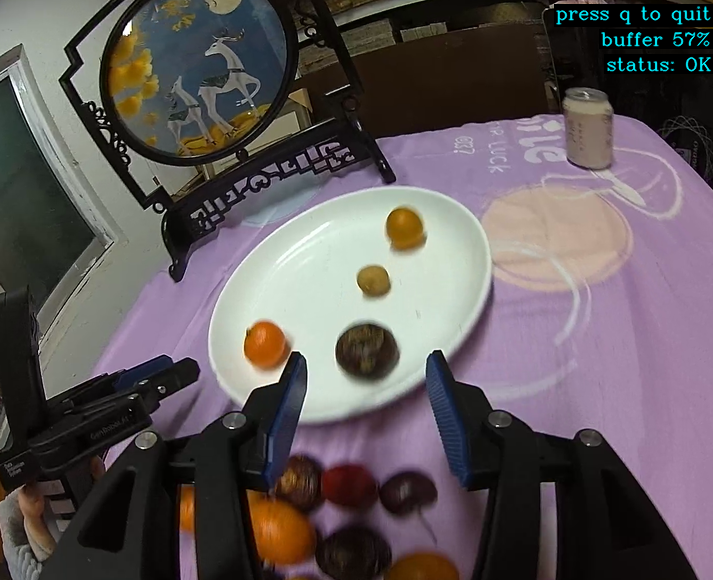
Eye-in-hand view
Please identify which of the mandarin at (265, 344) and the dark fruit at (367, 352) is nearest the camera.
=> the dark fruit
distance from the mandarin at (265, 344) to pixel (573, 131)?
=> about 391 mm
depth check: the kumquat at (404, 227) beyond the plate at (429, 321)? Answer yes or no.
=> yes
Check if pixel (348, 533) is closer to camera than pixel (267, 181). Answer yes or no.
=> yes
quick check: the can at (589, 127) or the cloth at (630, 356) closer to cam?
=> the cloth
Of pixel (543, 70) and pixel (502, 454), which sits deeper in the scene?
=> pixel (543, 70)
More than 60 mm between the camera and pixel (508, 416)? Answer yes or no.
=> yes
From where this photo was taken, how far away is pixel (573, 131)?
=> about 268 mm
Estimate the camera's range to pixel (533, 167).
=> about 323 mm
